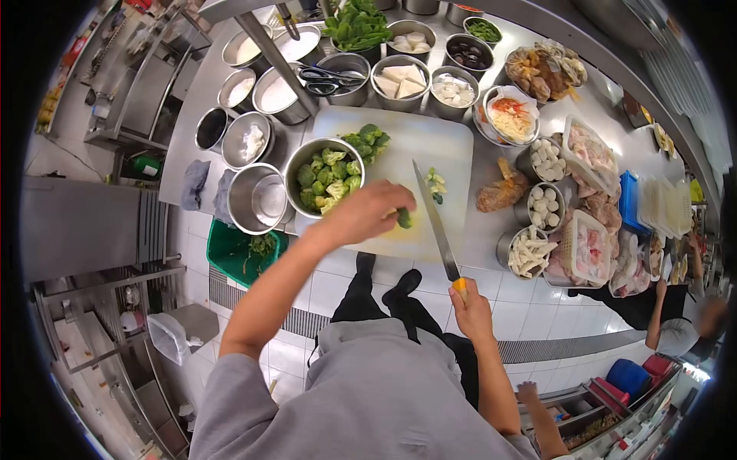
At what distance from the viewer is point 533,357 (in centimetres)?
129.5

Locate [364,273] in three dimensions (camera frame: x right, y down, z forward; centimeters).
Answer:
(-8.2, 26.3, 127.0)

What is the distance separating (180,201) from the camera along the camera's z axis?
56.8cm

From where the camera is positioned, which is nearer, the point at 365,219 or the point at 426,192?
the point at 365,219

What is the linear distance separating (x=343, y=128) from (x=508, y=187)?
1.369 ft

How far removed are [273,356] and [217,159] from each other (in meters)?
1.47

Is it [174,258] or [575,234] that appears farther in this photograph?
[174,258]

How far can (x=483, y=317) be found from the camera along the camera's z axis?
0.41 m

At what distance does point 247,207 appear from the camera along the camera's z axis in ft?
1.78

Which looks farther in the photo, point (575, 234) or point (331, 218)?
point (575, 234)

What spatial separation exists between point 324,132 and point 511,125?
1.448 ft

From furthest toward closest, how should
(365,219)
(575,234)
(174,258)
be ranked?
(174,258), (575,234), (365,219)

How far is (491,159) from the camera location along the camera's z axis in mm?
567

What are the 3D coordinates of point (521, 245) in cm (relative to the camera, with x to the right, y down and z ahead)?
(32.2, 4.7, 46.4)

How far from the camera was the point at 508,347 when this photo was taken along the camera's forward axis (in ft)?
4.37

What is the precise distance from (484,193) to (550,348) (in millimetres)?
1710

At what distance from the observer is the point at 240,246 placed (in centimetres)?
110.1

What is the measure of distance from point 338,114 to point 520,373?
195.8 cm

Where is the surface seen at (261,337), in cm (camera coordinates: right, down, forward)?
(-17.8, 16.9, 29.6)

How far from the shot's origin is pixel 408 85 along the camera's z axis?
0.47 meters

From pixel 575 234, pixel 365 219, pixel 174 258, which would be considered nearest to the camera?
pixel 365 219

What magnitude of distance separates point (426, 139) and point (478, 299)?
0.38 meters

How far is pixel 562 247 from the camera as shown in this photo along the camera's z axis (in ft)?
1.53
